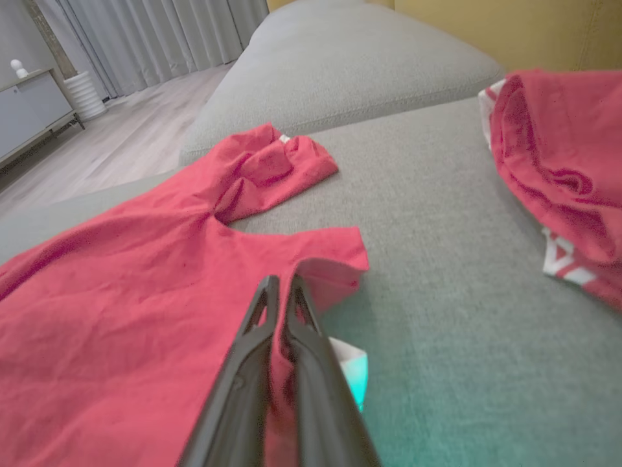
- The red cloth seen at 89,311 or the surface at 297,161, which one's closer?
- The red cloth seen at 89,311.
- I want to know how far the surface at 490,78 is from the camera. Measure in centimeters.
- 49.3 centimeters.
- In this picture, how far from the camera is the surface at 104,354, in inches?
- 4.9 inches.
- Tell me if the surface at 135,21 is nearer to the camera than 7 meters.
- Yes.
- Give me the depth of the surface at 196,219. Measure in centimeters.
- 17.9 centimeters.
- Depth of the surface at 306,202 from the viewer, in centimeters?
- 22.8 centimeters.
